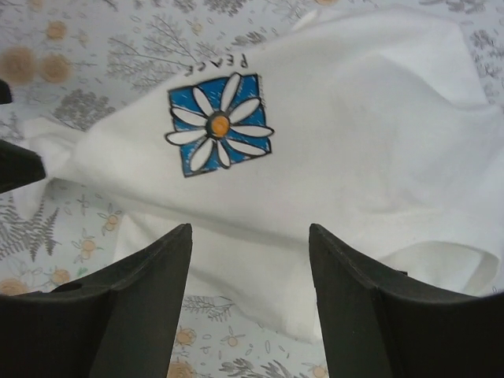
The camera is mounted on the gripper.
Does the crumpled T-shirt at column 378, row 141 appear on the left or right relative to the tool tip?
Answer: Right!
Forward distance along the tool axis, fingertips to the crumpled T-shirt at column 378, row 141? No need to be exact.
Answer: 0.11m forward.
